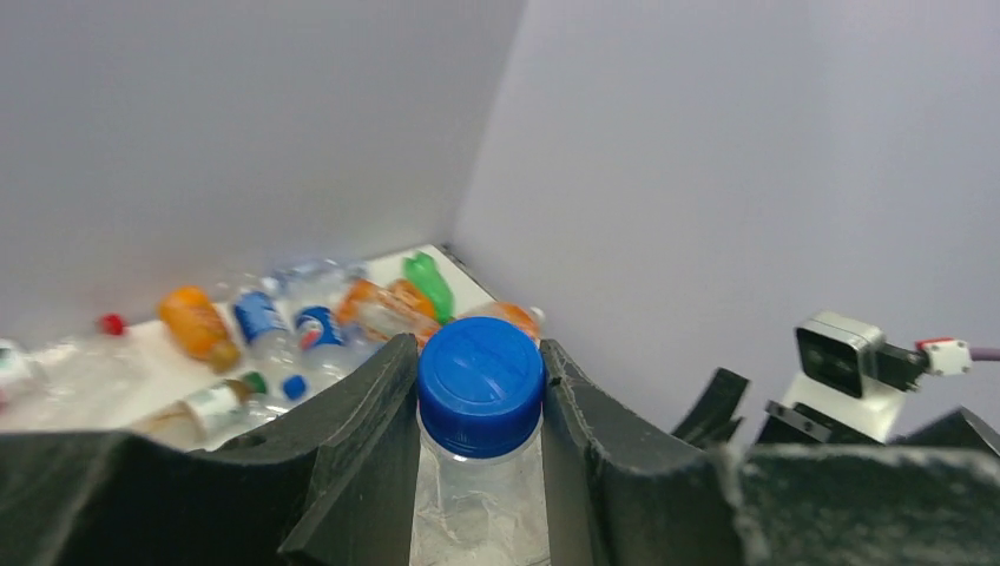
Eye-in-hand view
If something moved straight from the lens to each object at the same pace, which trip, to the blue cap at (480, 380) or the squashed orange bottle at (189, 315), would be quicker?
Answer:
the blue cap
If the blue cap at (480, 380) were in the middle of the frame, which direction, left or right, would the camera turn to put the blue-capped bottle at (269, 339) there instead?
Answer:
left
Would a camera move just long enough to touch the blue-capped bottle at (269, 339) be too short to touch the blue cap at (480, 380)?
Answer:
no
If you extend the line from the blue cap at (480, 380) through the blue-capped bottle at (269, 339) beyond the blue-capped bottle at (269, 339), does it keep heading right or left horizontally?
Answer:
left
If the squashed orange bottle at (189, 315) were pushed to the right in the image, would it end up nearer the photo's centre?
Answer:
yes
